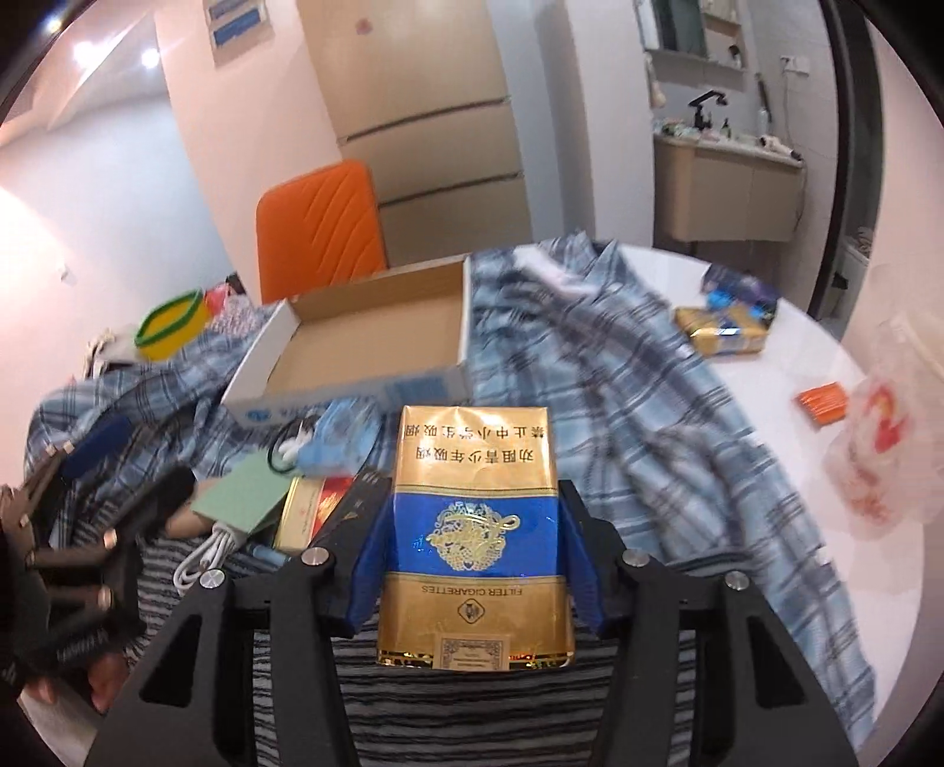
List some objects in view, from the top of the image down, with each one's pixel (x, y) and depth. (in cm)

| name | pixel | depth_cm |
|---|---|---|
| orange chair | [321, 228] | 64.3 |
| green yellow basket | [174, 323] | 39.7 |
| gold foil package | [732, 330] | 25.7 |
| open cardboard box | [396, 338] | 36.9 |
| blue plastic pouch | [343, 438] | 24.0 |
| white cable | [289, 449] | 25.9 |
| white cable | [223, 540] | 18.2 |

